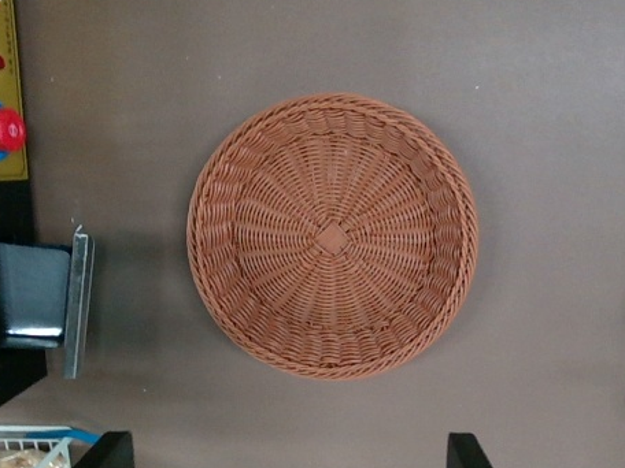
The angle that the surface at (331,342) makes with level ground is 44 deg.
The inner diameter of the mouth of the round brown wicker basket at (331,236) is 0.273 m.
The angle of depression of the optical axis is 78 deg.
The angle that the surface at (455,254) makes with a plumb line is 31 deg.
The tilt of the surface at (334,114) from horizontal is 57 deg.
